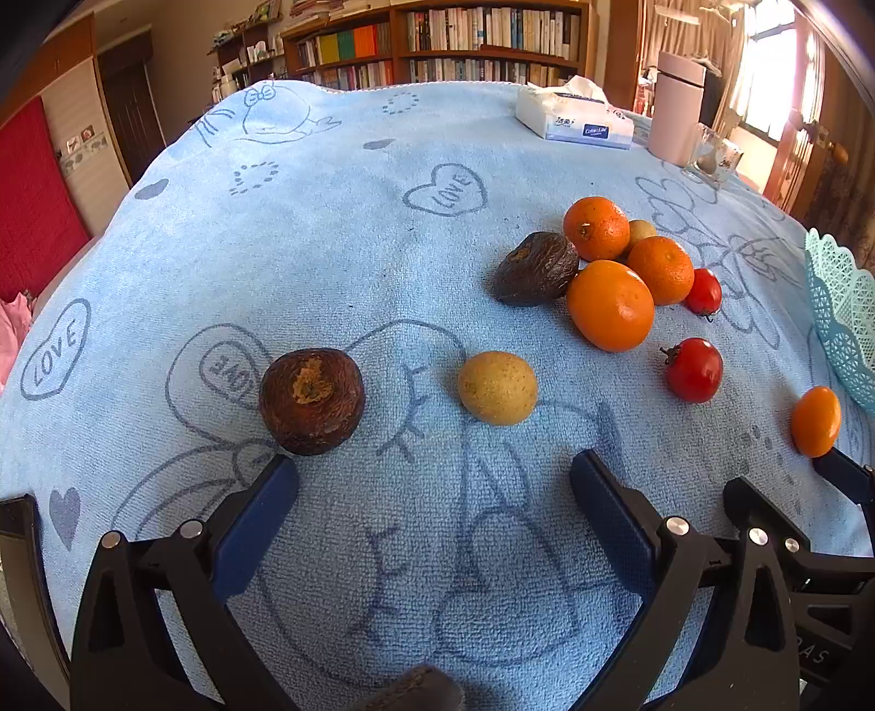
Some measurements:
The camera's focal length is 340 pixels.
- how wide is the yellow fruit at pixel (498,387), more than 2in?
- no
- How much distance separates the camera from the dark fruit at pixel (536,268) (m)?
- 0.134m, roughly.
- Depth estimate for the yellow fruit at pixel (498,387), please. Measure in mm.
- 107mm.
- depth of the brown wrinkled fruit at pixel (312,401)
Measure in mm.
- I'd estimate 104mm.
